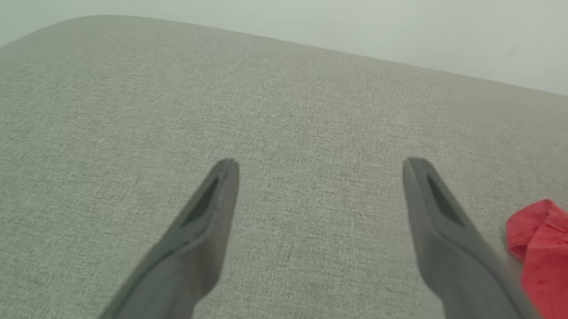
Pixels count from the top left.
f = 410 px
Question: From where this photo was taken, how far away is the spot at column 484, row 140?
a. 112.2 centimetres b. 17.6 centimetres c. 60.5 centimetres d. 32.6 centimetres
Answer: d.

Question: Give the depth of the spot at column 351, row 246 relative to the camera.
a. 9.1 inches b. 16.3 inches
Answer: a.

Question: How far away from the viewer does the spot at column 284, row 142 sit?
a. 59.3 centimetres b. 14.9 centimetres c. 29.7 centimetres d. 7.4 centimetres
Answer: c.

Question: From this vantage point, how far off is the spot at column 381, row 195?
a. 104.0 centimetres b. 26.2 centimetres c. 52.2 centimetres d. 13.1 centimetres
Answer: b.

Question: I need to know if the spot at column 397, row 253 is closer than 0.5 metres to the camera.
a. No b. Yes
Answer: b.

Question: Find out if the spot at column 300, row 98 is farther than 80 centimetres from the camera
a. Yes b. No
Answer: b.

